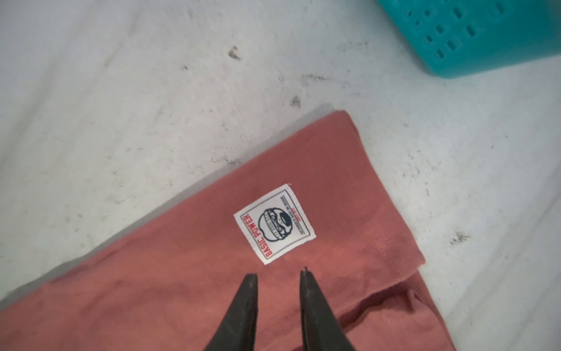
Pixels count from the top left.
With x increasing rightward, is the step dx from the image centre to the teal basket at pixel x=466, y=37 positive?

yes

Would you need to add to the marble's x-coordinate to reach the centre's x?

yes

